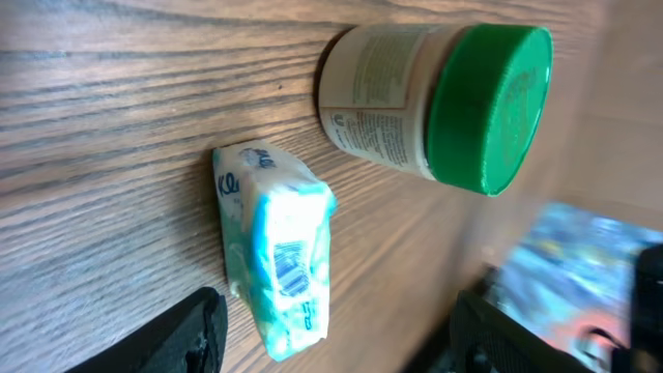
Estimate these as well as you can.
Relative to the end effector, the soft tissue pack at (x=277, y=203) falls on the left.
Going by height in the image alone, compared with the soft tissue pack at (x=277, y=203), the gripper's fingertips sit lower.
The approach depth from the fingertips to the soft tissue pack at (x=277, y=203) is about 0.02 m.
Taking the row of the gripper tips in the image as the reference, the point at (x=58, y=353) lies below it.
